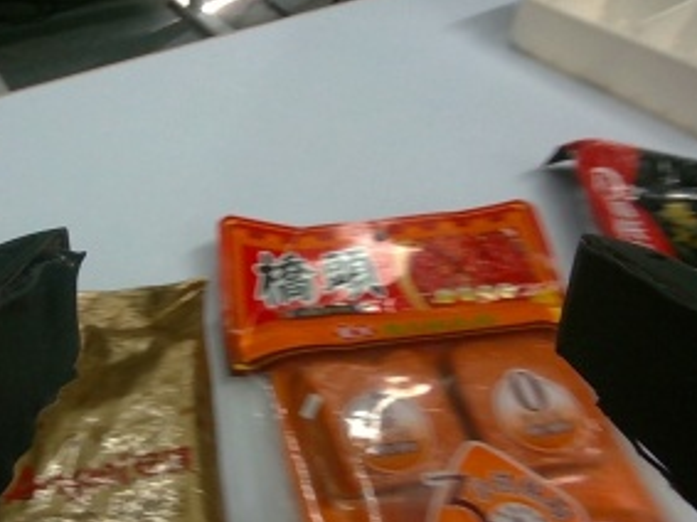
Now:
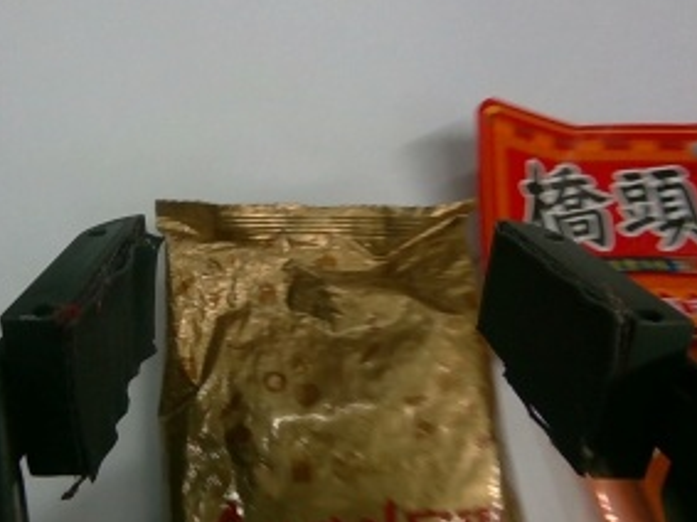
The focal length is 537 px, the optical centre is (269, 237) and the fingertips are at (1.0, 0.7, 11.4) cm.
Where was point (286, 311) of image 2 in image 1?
[82, 355]
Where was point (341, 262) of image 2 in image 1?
[123, 323]
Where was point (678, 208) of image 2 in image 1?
[362, 272]
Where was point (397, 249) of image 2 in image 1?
[161, 312]
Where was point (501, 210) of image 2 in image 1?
[238, 284]
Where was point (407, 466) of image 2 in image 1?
[138, 433]
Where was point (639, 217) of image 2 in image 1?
[335, 281]
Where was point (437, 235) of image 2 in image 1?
[188, 301]
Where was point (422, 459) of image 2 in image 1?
[148, 428]
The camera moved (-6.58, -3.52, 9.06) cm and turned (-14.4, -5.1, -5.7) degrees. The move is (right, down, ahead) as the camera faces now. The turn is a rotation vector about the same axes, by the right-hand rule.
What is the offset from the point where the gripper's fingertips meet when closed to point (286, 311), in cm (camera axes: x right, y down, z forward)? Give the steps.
Match in image 1: (82, 355)
Lens distortion: small
Corrected for the turn = (82, 355) rotated by (14.4, 5.1, 5.7) degrees = (133, 201)
Disparity in x = 133 - 286 = -153 px
Pixels from centre = 133 - 269 = -136 px
Depth = (focal length × move right - pixels from centre × move ahead) / disparity = (537 × (-6.58) - (-136) × 9.06) / (-153) = (-3533.46 - (-1232.16)) / (-153) = -2301.3 / (-153) = 15.0 cm
Right of the camera = (x - centre x) × depth / focal length = (286 - 269) × 15.0 / 537 = 0.5 cm
Down from the camera = (y - centre y) × depth / focal length = (311 - 237) × 15.0 / 537 = 2.1 cm
Offset = (right, down, depth) - fingertips = (0.5, 2.1, 15.0) - (1.0, 0.7, 11.4) = (-0.5, 1.4, 3.6) cm
Would the fingertips close on that exact spot? no
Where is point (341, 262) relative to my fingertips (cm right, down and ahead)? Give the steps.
Match in image 1: (123, 323)
Lens distortion: small
Corrected for the turn = (123, 323) rotated by (14.4, 5.1, 5.7) degrees = (173, 175)
Disparity in x = 173 - 341 = -168 px
Pixels from centre = 173 - 269 = -96 px
Depth = (focal length × move right - pixels from centre × move ahead) / disparity = (537 × (-6.58) - (-96) × 9.06) / (-168) = (-3533.46 - (-869.76)) / (-168) = -2663.7 / (-168) = 15.9 cm
Right of the camera = (x - centre x) × depth / focal length = (341 - 269) × 15.9 / 537 = 2.1 cm
Down from the camera = (y - centre y) × depth / focal length = (262 - 237) × 15.9 / 537 = 0.7 cm
Offset = (right, down, depth) - fingertips = (2.1, 0.7, 15.9) - (1.0, 0.7, 11.4) = (1.1, 0.0, 4.5) cm
Would the fingertips close on that exact spot? no
